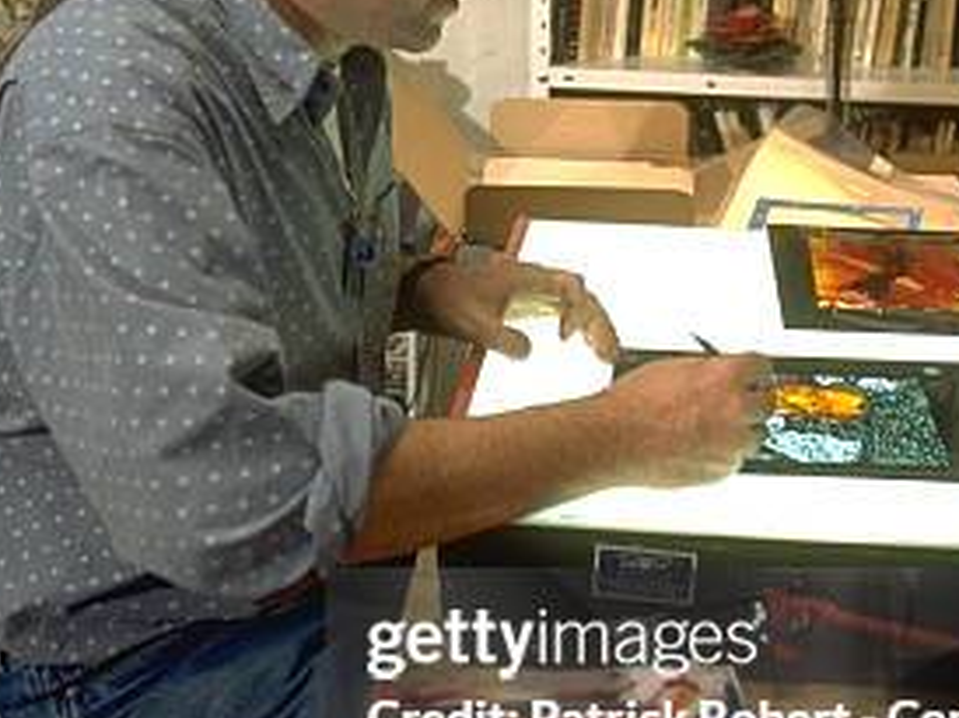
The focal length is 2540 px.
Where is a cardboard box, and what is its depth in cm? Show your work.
Pixel: (554, 162)
Opposite edges: (397, 148), (733, 176)
Apparent span = sqrt((733 - 397)**2 + (176 - 148)**2) = 337 px
True span ~ 37.0 cm
Depth = focal length * true span / apparent span = 2540 * 37.0 / 337 = 278.9 cm
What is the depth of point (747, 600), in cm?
172.6
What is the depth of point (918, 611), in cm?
174.9
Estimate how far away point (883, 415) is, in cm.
179.9
